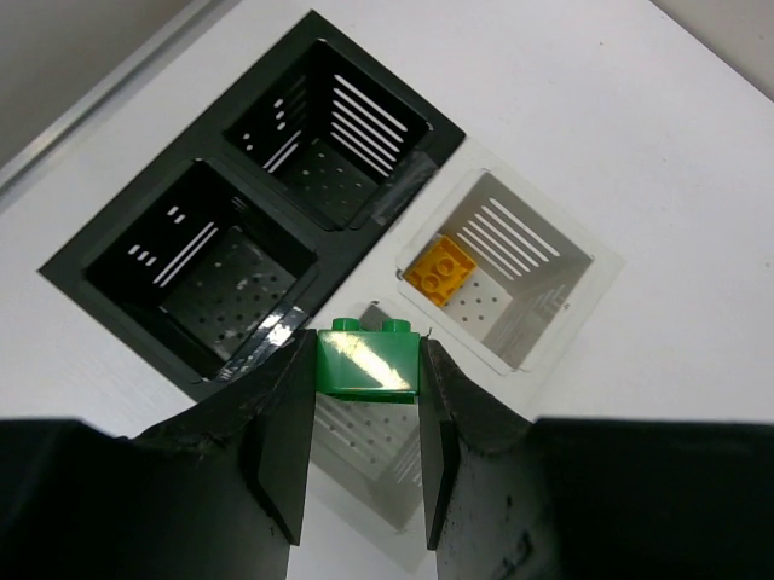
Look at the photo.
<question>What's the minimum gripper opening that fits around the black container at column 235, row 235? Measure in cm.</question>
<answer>~10.4 centimeters</answer>
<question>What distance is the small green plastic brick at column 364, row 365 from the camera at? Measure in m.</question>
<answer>~0.142 meters</answer>
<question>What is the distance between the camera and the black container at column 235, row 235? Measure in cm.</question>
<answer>~32.8 centimeters</answer>
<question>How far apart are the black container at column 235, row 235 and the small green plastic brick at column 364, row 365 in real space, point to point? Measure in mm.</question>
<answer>~220 millimeters</answer>
